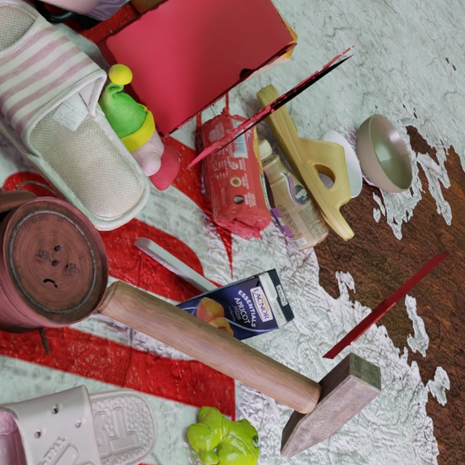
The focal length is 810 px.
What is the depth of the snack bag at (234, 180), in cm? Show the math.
Opposite edges: (226, 105), (254, 237)
Physical span: about 17.8 cm
Apparent span = sqrt((254 - 226)^2 + (237 - 105)^2) = 135 px
Depth = focal length * physical span / apparent span = 810 * 17.8 / 135 = 106.8 cm
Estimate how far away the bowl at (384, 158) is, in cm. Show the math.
Opposite edges: (372, 115), (398, 192)
Physical span: about 15.1 cm
Apparent span = sqrt((398 - 372)^2 + (192 - 115)^2) = 81 px
Depth = focal length * physical span / apparent span = 810 * 15.1 / 81 = 151.0 cm
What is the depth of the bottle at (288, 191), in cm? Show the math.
Opposite edges: (257, 132), (320, 243)
Physical span: about 18.3 cm
Apparent span = sqrt((320 - 257)^2 + (243 - 132)^2) = 128 px
Depth = focal length * physical span / apparent span = 810 * 18.3 / 128 = 115.8 cm
